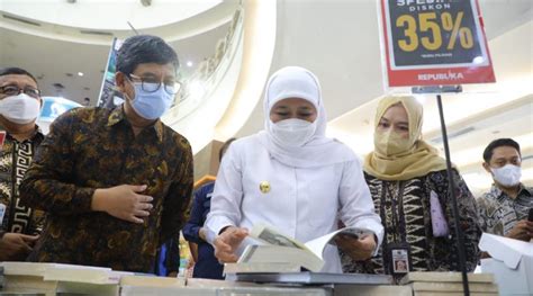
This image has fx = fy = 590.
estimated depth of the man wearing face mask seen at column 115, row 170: 5.8 ft
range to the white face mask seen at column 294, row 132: 5.7 ft
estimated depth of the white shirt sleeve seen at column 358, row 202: 5.5 ft
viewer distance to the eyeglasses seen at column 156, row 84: 6.1 ft
